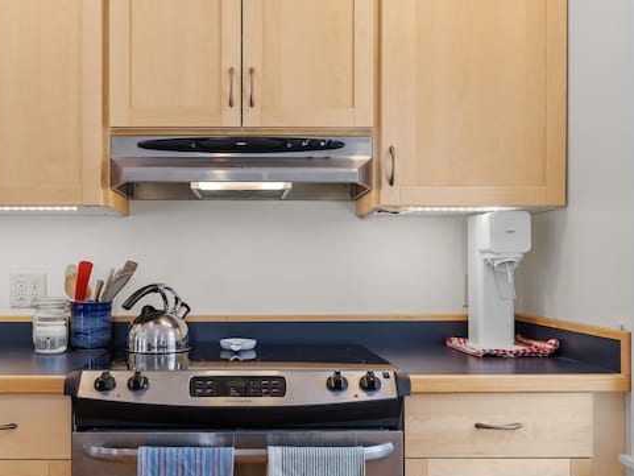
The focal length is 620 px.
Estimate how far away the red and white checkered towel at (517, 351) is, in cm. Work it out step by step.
Opposite edges: (446, 346), (560, 344)
Actual span ≈ 33.5 cm
Span in pixels = sqrt((560 - 446)^2 + (346 - 344)^2) = 114 px
Depth = focal length * actual span / span in pixels = 620 * 33.5 / 114 = 182.2 cm
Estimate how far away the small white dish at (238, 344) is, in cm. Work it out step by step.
Opposite edges: (219, 344), (256, 344)
Actual span ≈ 11.6 cm
Span in pixels = 256 - 219 = 37 px
Depth = focal length * actual span / span in pixels = 620 * 11.6 / 37 = 194.4 cm
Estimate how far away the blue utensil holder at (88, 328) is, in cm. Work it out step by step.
Opposite edges: (90, 301), (90, 349)
Actual span ≈ 15.5 cm
Span in pixels = 349 - 301 = 48 px
Depth = focal length * actual span / span in pixels = 620 * 15.5 / 48 = 200.2 cm
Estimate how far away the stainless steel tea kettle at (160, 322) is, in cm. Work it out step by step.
Opposite edges: (155, 283), (155, 353)
Actual span ≈ 20.3 cm
Span in pixels = 353 - 283 = 70 px
Depth = focal length * actual span / span in pixels = 620 * 20.3 / 70 = 179.8 cm
